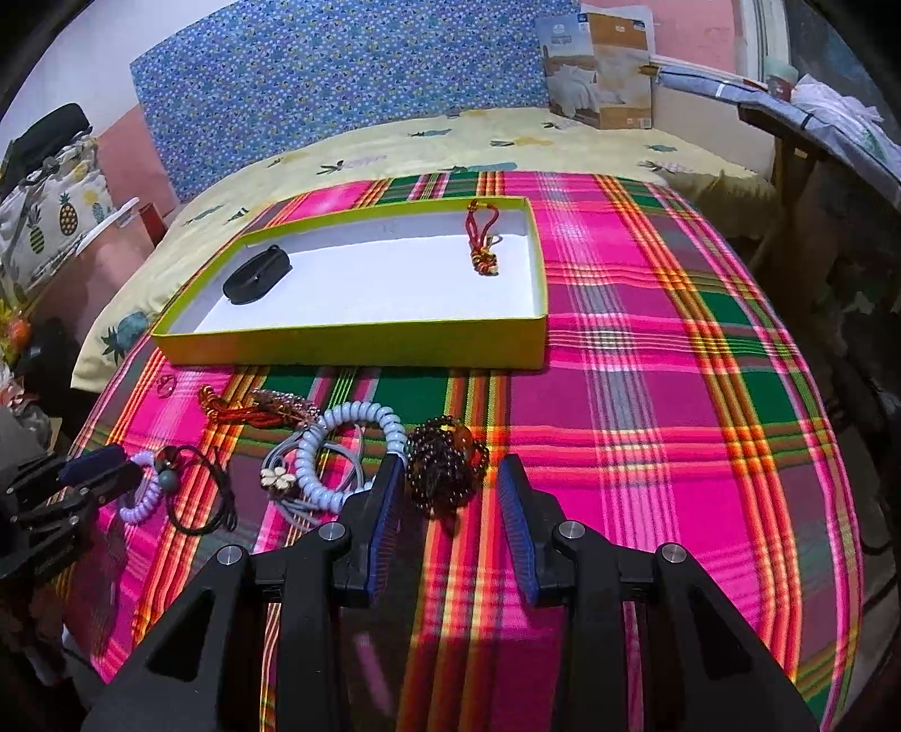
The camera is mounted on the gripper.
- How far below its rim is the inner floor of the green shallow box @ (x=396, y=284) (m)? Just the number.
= 0.032
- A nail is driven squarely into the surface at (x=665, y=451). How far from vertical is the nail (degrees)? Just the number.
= 0
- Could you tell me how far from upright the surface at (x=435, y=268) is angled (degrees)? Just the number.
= 89
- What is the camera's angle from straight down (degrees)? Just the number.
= 42
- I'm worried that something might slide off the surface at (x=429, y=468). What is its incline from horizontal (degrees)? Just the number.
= 21
